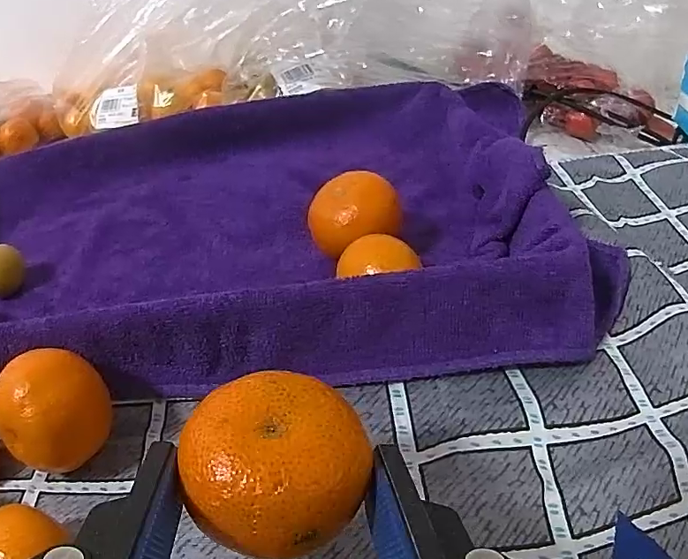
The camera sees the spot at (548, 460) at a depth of fifteen centimetres.
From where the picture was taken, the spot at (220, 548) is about fourteen centimetres away.
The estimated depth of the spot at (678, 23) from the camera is thirty-six centimetres.
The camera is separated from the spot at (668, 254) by twenty-three centimetres.
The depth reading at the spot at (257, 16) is forty centimetres.
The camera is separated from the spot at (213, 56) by forty-two centimetres.
